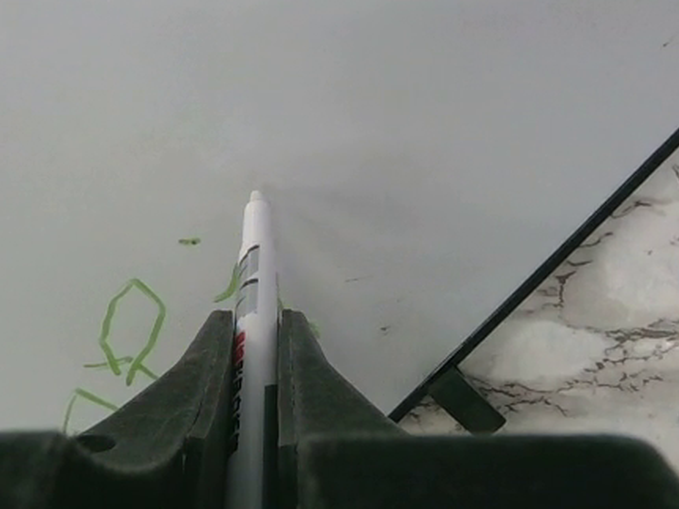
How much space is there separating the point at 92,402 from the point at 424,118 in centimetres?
14.0

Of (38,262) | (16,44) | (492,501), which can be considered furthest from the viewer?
(38,262)

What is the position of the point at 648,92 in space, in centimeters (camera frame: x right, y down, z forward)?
(10.2, -5.4, 21.1)

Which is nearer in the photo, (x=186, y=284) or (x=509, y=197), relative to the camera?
(x=186, y=284)

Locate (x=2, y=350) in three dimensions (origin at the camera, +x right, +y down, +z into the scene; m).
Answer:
(-0.103, 0.030, 0.181)

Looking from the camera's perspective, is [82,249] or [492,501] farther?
[82,249]

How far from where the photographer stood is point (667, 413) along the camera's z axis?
22.9 cm

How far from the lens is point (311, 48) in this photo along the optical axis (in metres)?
0.17

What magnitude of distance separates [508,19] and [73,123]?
0.13 metres

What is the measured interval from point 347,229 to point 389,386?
0.220ft

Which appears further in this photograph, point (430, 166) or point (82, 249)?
point (430, 166)

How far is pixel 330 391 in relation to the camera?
98 millimetres

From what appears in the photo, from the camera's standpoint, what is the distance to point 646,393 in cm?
23.2

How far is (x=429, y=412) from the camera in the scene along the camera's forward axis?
258 millimetres

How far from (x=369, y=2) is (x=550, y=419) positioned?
0.17 m

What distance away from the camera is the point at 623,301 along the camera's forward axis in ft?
0.79

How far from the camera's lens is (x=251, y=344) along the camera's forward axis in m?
0.12

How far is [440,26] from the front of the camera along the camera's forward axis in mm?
181

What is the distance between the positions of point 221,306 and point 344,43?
8.8 centimetres

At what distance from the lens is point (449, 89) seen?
0.19 metres

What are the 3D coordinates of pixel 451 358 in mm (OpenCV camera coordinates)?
(41, 38, 232)

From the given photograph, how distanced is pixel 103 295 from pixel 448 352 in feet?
0.40

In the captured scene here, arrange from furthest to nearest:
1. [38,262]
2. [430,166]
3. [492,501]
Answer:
[430,166], [38,262], [492,501]
